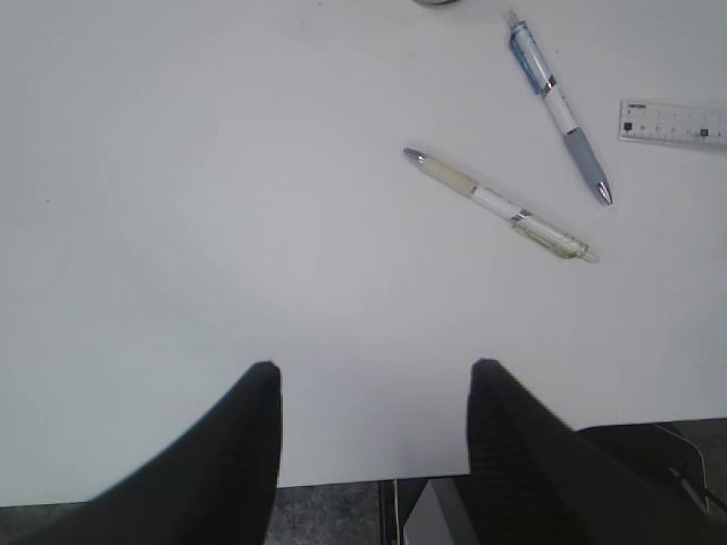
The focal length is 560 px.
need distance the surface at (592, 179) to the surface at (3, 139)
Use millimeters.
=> The actual distance between the surface at (592, 179) and the surface at (3, 139) is close to 397 mm.
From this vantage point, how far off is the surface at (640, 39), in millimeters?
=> Looking through the camera, the surface at (640, 39) is about 392 mm away.
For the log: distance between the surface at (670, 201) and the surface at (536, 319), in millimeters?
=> A straight line from the surface at (670, 201) to the surface at (536, 319) would be 122 mm long.
